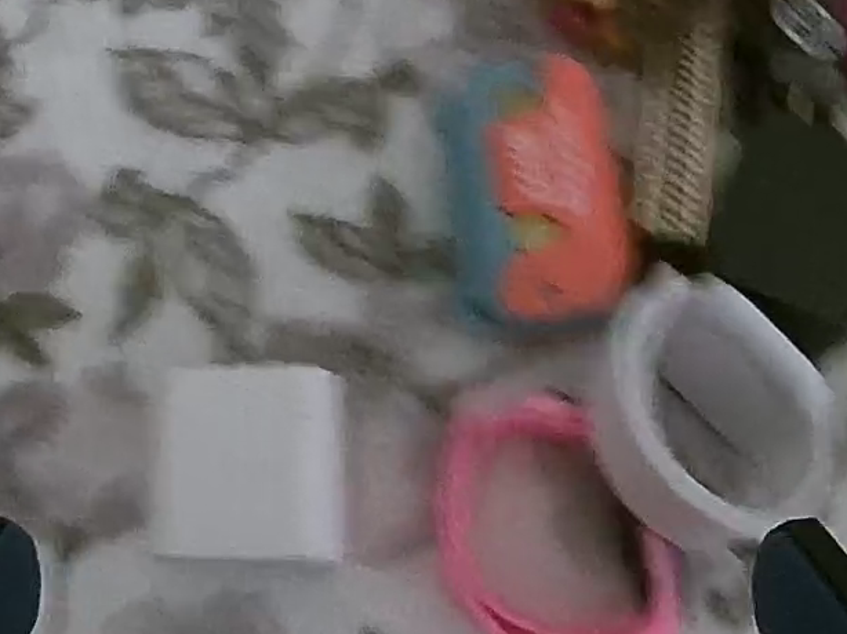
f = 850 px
Operator: if the fingers only open to 8.7 centimetres, is the white charger cube at pixel (244, 483) narrow enough for them?
Robot: yes
Operator: Give the horizontal direction the white charger cube at pixel (244, 483) has to move in to be centred in the image.
Robot: right
